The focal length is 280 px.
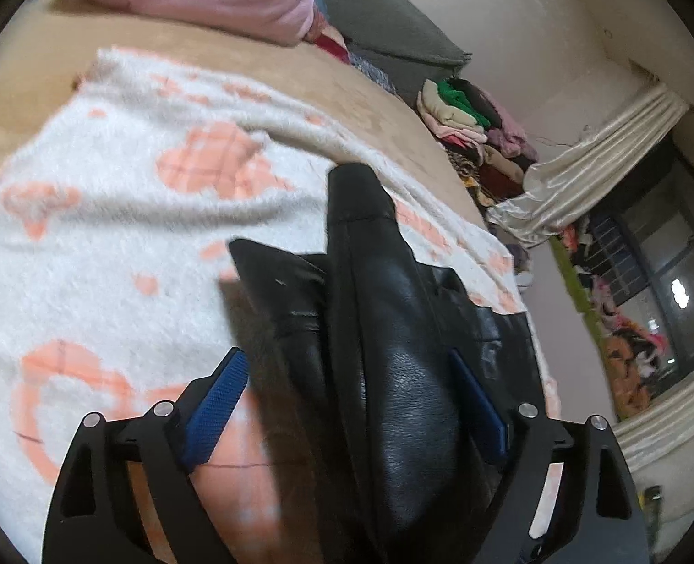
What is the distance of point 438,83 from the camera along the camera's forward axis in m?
1.48

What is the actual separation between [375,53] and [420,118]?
52.4 cm

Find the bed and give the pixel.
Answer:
[39, 61]

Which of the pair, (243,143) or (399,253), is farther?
(243,143)

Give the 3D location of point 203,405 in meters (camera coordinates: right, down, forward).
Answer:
(-0.043, 0.037, 0.071)

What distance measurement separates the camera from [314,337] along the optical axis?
0.12 meters

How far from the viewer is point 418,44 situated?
1.29 metres

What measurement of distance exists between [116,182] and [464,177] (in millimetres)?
1710

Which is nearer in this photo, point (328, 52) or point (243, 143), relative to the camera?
point (243, 143)

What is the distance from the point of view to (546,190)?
155.6 cm

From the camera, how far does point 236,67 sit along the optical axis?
0.37 metres

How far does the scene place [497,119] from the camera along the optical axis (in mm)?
1371

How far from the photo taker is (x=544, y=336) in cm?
154.4

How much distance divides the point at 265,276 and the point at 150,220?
9.7 cm

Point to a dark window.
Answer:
(643, 243)

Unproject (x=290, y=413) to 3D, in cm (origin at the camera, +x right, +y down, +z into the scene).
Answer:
(-3.5, 8.2, 16.0)

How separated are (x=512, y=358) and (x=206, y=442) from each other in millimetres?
381

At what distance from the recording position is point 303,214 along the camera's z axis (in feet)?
0.89

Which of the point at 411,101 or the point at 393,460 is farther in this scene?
the point at 411,101
